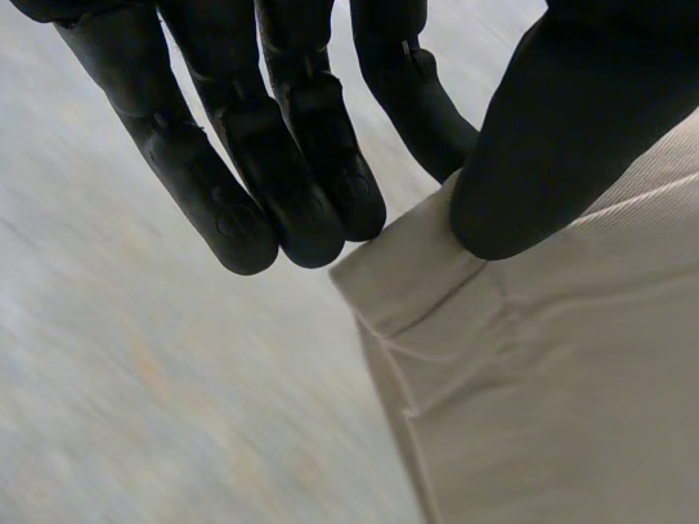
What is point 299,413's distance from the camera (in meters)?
0.520

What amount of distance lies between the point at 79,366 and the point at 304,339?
0.791 ft

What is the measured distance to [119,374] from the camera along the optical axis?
0.537 m

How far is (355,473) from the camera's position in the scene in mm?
501

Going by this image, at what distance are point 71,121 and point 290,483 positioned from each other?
492 millimetres

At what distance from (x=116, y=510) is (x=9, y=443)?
135mm

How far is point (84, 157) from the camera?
0.608 m

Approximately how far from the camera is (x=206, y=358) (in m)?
0.539

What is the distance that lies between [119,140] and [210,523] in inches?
17.34

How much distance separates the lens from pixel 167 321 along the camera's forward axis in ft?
1.810

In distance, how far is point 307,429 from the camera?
1.688 ft

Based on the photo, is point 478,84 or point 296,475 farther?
point 478,84

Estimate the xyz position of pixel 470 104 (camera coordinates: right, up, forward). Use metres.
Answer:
(0.149, 0.194, 0.622)

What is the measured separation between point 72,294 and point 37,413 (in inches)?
5.08

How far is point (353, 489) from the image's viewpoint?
1.626 feet

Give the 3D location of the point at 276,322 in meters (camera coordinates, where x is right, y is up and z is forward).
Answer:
(-0.079, -0.066, 0.548)

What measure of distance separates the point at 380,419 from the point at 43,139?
1.681 feet

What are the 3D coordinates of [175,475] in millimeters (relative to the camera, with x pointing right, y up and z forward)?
(-175, -216, 508)

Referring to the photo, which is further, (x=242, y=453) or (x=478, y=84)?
(x=478, y=84)

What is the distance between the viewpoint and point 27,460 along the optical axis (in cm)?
52.1
